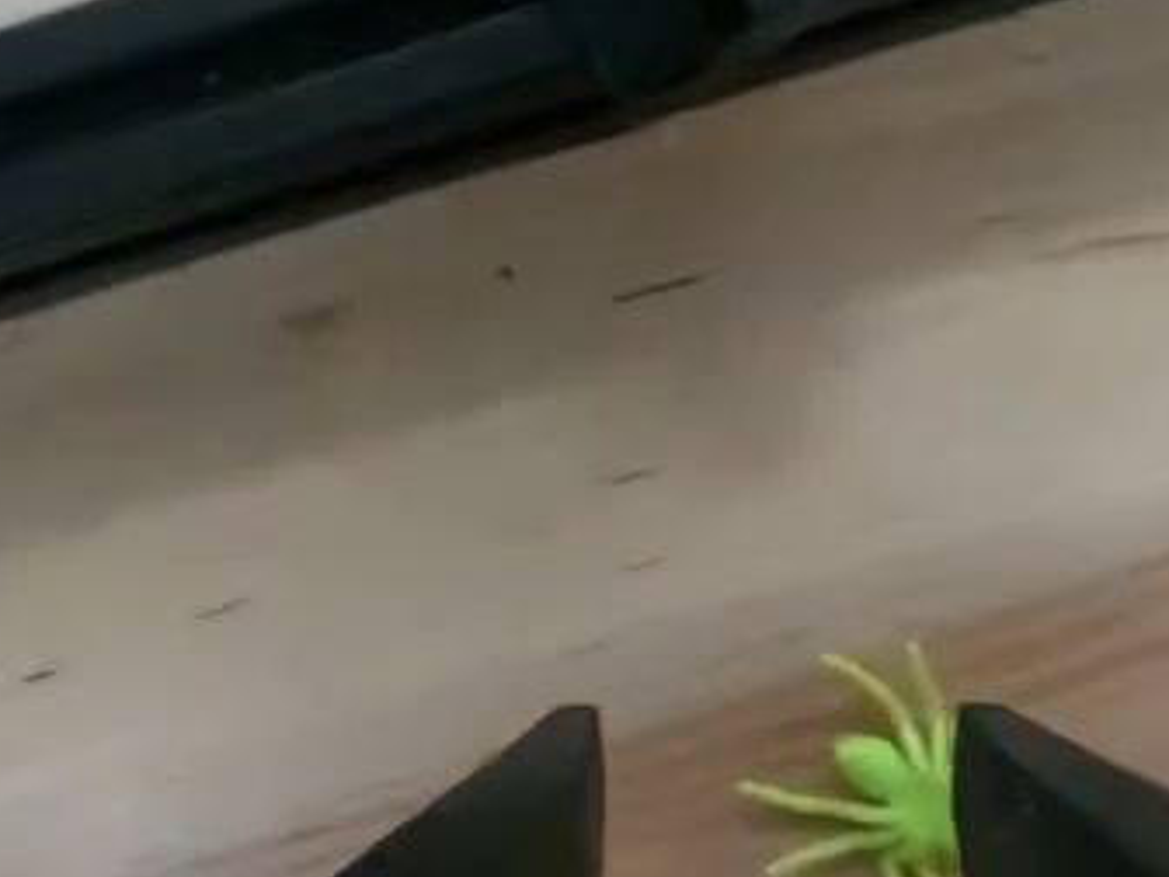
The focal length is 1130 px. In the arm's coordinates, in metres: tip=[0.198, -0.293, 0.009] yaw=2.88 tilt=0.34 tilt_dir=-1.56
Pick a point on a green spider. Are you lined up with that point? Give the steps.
Green spider: pixel (895, 770)
Going straight down, the gripper lands at: (798, 717)
Gap right in the picture ≈ 0.011 m
Gap up in the picture ≈ -0.005 m
Picture right, in the arm's axes = (cos(yaw), sin(yaw)) = (cos(2.88), sin(2.88)) = (-0.966, 0.259)
Picture up, in the arm's axes = (-sin(yaw), cos(yaw)) = (-0.259, -0.966)
Move = gap right × picture right + gap up × picture up = 0.011 × (-0.966, 0.259) + (-0.005) × (-0.259, -0.966) = (-0.009, 0.008) m
Target = tip + move = (0.198, -0.293) + (-0.009, 0.008) = (0.189, -0.285) m
Distance to move = √((-0.009)² + 0.008²) = 0.012 m
Lined up (within 0.02 m)? 0.012 < 0.02, so yes
